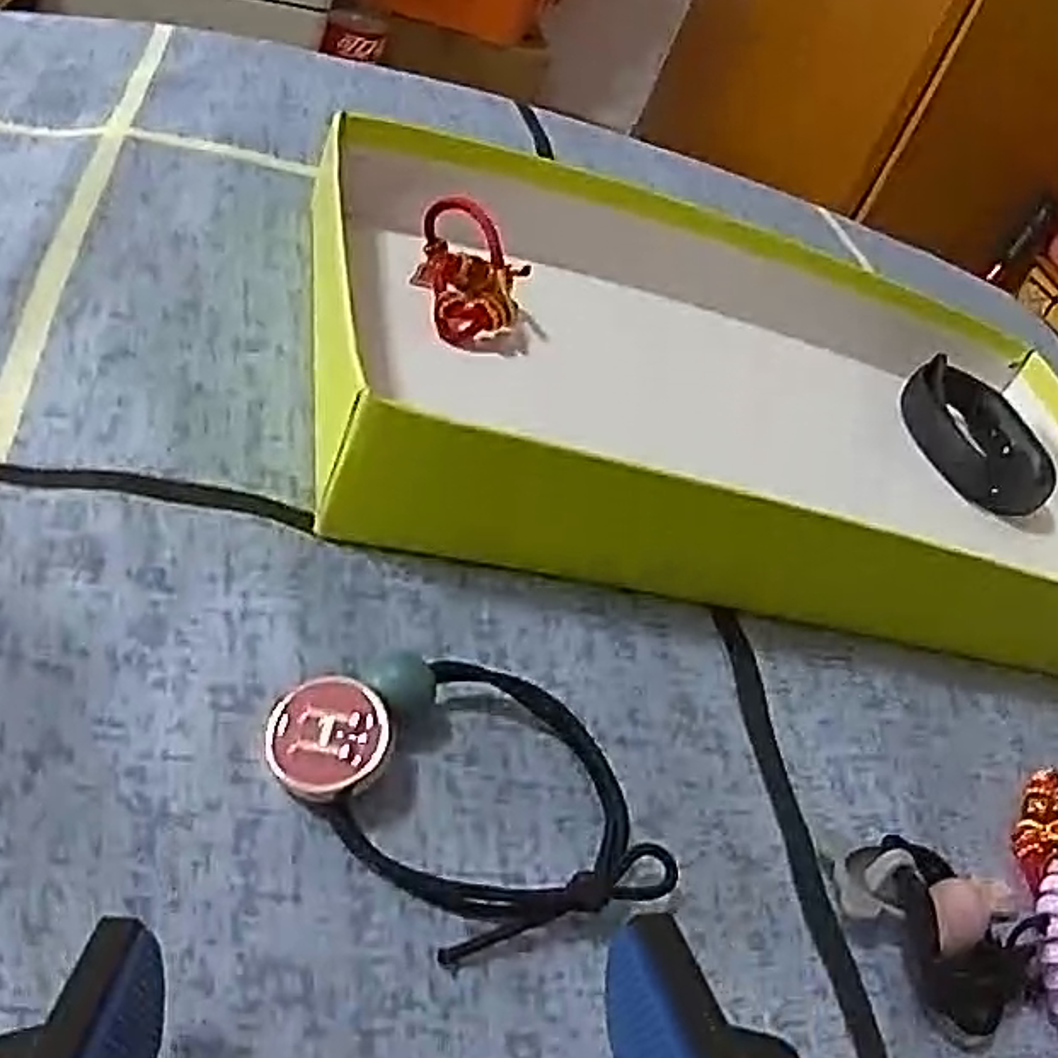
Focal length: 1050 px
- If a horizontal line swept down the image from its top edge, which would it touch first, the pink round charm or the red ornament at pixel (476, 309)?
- The red ornament
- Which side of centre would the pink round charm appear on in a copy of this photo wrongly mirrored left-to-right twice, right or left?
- Left
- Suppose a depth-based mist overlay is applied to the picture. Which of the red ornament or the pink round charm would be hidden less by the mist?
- The pink round charm
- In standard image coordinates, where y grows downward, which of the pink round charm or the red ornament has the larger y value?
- The pink round charm
